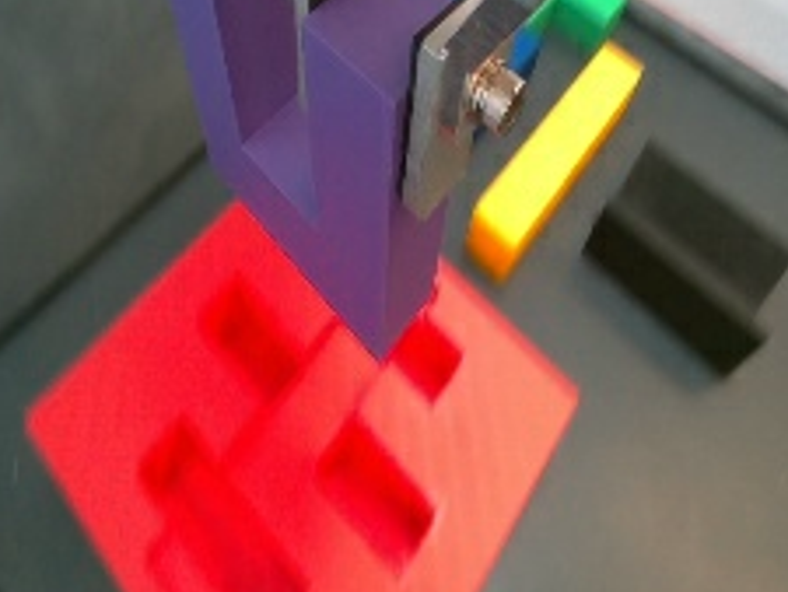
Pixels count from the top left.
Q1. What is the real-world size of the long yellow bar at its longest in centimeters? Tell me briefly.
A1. around 21.0 centimeters

